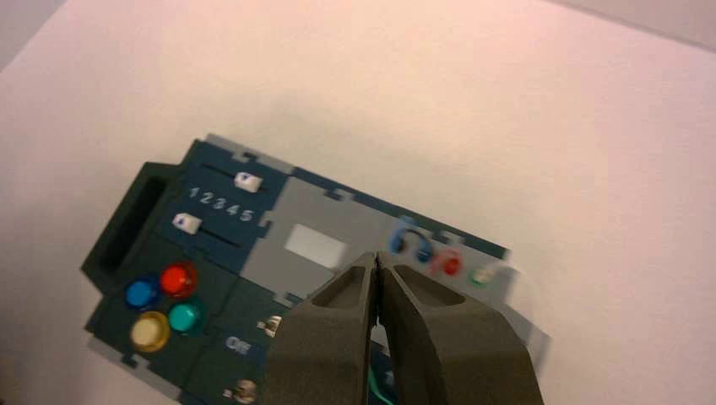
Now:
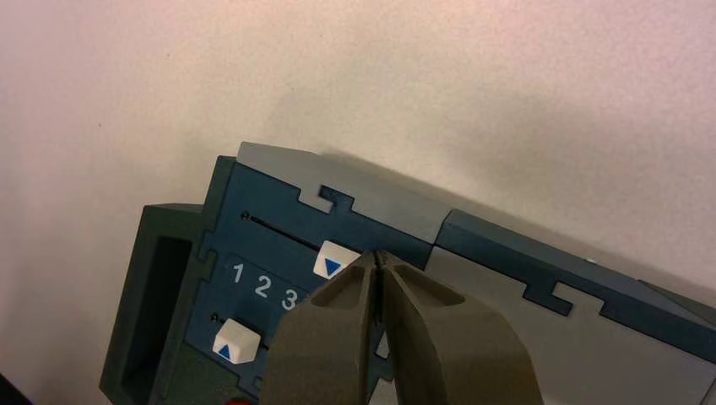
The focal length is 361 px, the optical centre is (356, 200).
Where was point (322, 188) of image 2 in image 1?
[245, 153]
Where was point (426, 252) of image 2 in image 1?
[285, 178]
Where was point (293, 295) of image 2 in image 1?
[221, 201]
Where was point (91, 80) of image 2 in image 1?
[102, 117]
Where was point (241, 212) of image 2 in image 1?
[201, 163]
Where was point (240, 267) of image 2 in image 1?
[196, 189]
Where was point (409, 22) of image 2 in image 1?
[301, 105]
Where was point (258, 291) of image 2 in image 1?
[203, 200]
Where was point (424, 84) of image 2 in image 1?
[305, 133]
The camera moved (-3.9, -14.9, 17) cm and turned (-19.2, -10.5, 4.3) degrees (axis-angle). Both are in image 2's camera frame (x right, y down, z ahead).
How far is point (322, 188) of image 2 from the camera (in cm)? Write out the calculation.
In image 1: (245, 153)
Lens distortion: small
Corrected for the turn = (245, 153) rotated by (19.2, 10.5, -4.3) degrees = (299, 31)
Parallax in y = 31 - 188 = -157 px
Pixels from centre = 31 - 200 = -169 px
Depth = (focal length × move down - pixels from centre × move ahead) / parallax = (361 × (-14.9) - (-169) × 17) / (-157) = (-5378.9 - (-2873)) / (-157) = -2505.9 / (-157) = 16.0 cm
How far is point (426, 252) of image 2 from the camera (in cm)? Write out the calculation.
In image 1: (285, 178)
Lens distortion: small
Corrected for the turn = (285, 178) rotated by (19.2, 10.5, -4.3) degrees = (343, 54)
Parallax in y = 54 - 252 = -198 px
Pixels from centre = 54 - 200 = -146 px
Depth = (focal length × move down - pixels from centre × move ahead) / parallax = (361 × (-14.9) - (-146) × 17) / (-198) = (-5378.9 - (-2482)) / (-198) = -2896.9 / (-198) = 14.6 cm
